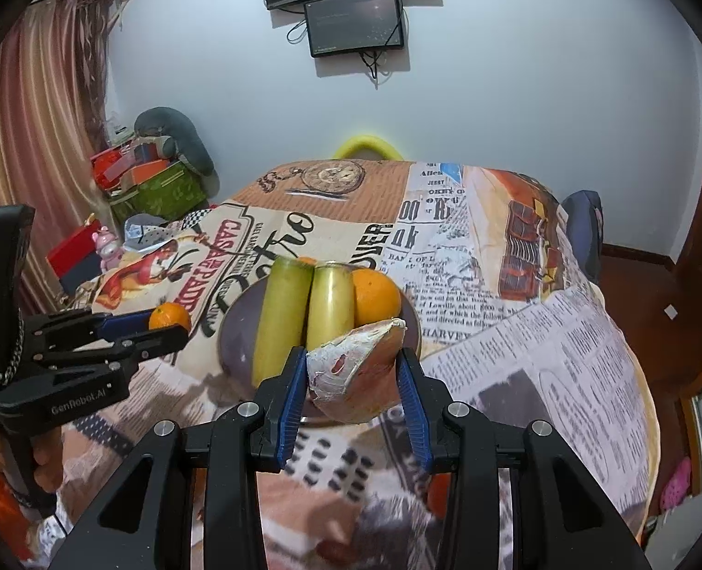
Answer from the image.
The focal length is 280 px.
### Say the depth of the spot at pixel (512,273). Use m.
0.310 meters.

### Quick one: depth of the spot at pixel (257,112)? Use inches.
46.7 inches.

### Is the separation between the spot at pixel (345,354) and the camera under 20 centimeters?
Yes.

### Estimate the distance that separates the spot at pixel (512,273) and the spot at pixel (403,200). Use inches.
9.6 inches.

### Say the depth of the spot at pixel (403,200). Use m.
0.483 meters.

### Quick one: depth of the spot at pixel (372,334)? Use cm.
10.8 centimeters.

